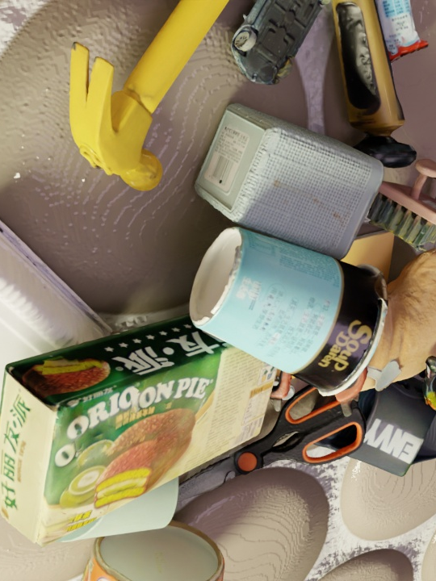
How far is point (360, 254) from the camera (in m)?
0.71
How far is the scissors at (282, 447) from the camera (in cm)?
74.1
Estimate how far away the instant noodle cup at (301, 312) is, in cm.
55.8
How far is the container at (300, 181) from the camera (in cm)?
58.8
